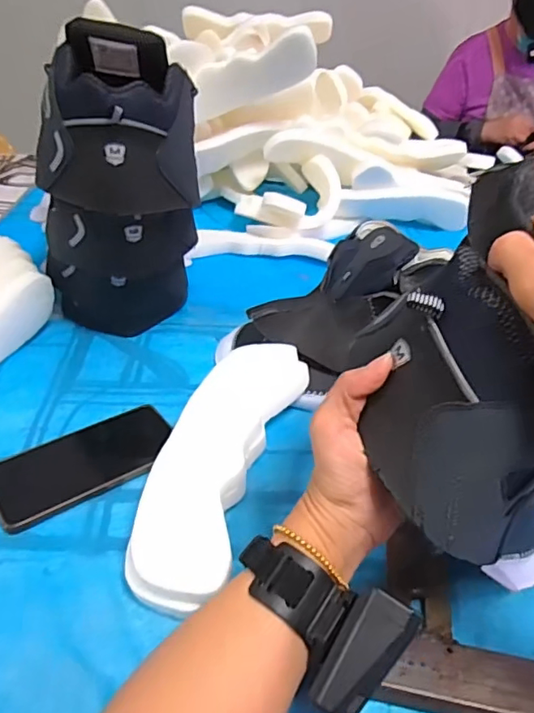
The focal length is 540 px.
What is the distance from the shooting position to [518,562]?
1.353 ft

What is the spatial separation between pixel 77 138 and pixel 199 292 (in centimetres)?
30.7

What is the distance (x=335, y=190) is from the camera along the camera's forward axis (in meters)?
0.868

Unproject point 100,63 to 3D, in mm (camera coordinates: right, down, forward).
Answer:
(-163, -285, 529)

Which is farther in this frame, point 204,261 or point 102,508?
point 204,261

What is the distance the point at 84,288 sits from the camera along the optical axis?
0.621 m

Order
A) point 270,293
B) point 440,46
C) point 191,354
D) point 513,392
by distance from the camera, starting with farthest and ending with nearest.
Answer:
1. point 440,46
2. point 270,293
3. point 191,354
4. point 513,392

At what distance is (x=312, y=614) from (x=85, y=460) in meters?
0.506

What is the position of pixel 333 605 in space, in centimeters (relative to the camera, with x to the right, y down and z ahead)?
(3.9, 14.4, 31.4)

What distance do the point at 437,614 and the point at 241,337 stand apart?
0.369 m

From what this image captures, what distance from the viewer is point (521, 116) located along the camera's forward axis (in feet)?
4.894

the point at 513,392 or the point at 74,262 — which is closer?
the point at 513,392

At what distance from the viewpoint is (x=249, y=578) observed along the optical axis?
1.045ft

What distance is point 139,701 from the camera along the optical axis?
0.910 feet

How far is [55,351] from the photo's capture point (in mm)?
621

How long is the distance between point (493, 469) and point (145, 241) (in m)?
0.410

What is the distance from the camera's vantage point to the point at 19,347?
618 mm

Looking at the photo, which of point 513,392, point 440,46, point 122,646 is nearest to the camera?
point 513,392

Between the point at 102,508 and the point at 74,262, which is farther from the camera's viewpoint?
the point at 74,262

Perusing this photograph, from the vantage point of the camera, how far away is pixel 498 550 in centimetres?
39.1

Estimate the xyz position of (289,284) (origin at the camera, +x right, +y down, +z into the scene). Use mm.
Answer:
(32, -103, 775)

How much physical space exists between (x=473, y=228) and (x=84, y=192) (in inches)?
14.09

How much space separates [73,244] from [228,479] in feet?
0.995
